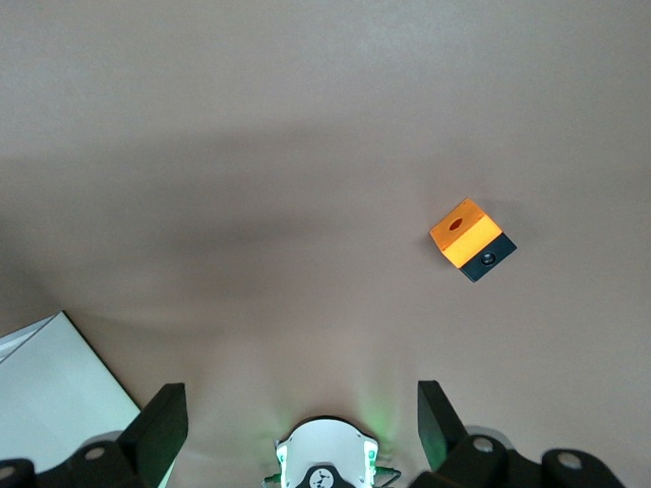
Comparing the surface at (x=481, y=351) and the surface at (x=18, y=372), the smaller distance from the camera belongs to the surface at (x=18, y=372).
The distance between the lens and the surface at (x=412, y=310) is 61.5 centimetres.
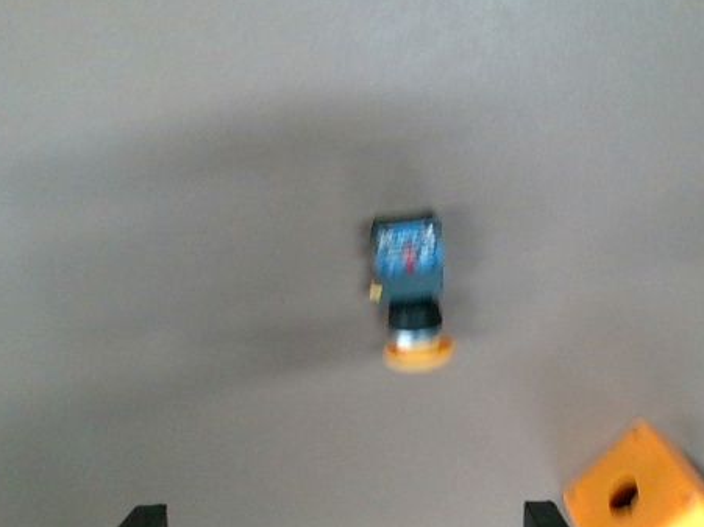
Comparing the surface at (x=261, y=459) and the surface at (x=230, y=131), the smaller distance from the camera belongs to the surface at (x=230, y=131).
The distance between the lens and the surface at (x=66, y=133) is 31.7 centimetres.
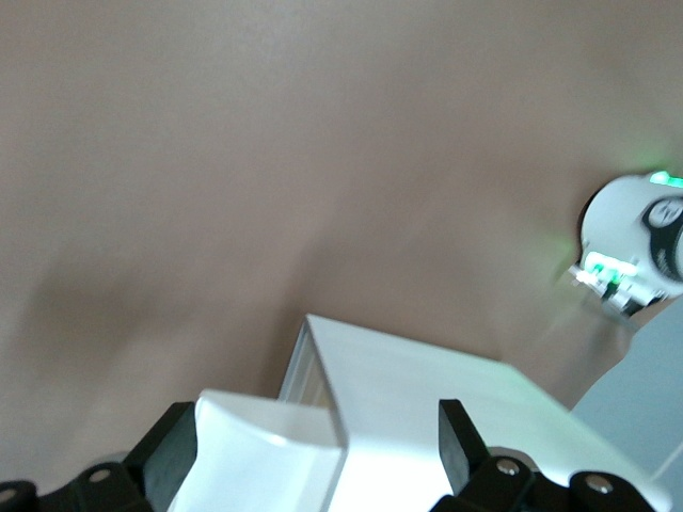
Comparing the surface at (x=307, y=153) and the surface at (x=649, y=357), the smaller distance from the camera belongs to the surface at (x=307, y=153).
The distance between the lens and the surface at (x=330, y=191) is 54.3 centimetres.
